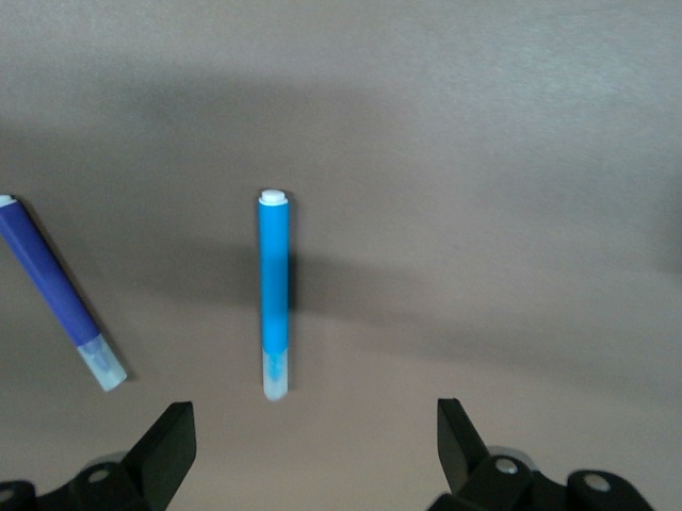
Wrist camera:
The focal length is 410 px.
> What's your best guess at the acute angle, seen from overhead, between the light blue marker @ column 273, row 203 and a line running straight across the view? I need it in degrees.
87
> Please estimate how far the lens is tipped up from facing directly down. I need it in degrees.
22
